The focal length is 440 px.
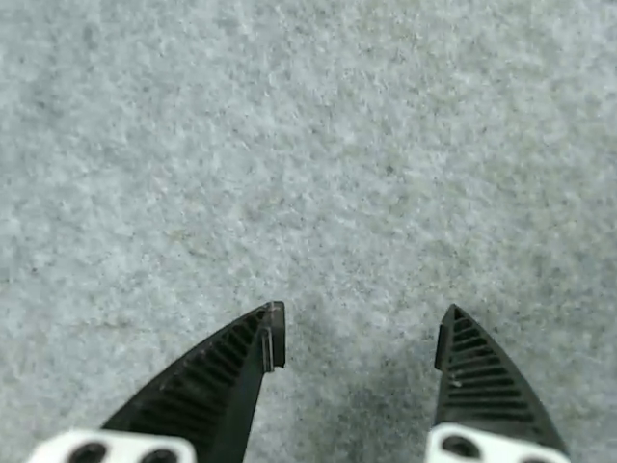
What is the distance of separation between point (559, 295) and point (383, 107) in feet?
0.230

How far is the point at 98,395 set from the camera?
13.5 centimetres

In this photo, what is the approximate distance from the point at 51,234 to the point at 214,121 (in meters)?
0.061

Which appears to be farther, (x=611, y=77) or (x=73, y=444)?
(x=611, y=77)

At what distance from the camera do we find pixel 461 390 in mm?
88

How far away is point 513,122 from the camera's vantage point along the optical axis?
0.118 m

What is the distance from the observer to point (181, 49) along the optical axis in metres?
0.126

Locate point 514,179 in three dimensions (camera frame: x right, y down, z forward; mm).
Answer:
(58, -13, 119)

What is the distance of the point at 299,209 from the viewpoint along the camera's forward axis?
0.410 feet

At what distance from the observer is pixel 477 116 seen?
0.390ft

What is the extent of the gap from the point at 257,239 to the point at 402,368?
0.181 ft

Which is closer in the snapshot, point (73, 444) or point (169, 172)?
point (73, 444)

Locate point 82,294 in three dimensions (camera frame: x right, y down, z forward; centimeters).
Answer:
(-6.5, 2.0, 13.3)

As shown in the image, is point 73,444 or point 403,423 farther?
point 403,423

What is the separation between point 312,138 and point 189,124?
3.6cm

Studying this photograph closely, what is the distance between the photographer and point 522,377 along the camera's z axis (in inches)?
3.54

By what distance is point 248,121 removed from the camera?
0.125m

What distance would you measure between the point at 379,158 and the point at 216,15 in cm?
6.1

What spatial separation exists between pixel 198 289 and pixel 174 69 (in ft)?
0.210

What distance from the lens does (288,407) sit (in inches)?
5.09

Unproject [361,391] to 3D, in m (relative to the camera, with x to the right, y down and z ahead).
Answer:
(0.018, 0.047, 0.127)
